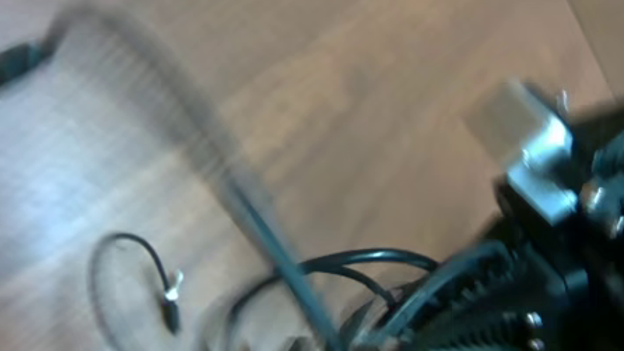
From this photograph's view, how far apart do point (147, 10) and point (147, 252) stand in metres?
0.189

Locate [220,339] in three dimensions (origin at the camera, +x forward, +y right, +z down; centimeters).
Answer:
(35.5, -7.2, 12.9)

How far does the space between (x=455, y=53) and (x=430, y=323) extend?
456 millimetres

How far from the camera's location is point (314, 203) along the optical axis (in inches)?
16.71

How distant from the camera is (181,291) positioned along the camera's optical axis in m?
0.345

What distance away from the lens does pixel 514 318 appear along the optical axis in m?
0.187

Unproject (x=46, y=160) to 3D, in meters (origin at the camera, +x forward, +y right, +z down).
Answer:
(0.315, -0.176, -0.010)

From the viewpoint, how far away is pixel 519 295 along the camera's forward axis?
0.179 metres

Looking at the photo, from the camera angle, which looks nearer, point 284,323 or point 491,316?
point 491,316

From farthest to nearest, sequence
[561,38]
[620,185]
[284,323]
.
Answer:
[561,38]
[284,323]
[620,185]

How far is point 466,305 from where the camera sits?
194 mm

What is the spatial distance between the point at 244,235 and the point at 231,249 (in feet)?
0.053

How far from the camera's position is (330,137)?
0.447 metres

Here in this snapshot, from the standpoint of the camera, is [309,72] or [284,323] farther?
[309,72]

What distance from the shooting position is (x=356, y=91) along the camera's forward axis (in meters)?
0.475

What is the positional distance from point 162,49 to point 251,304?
216mm

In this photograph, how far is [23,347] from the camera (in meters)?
0.288

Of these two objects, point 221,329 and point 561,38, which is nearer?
point 221,329

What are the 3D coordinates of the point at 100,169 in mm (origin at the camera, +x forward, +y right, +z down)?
(331, -149, -4)

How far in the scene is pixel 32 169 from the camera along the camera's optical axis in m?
0.310

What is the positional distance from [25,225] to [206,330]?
0.143 meters

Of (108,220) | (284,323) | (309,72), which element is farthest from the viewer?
(309,72)

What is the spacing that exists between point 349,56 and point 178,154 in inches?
8.34
